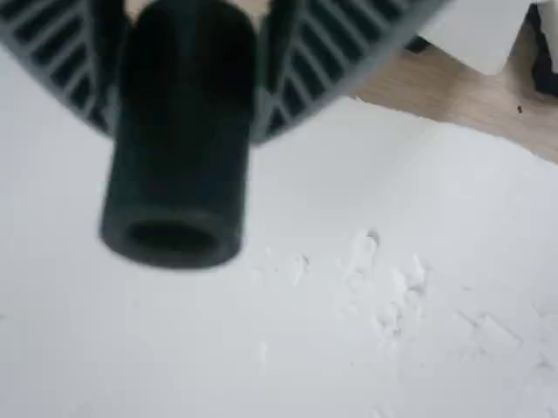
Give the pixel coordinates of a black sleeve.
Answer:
[178, 166]

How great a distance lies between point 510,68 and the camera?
255mm

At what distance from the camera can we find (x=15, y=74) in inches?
8.65
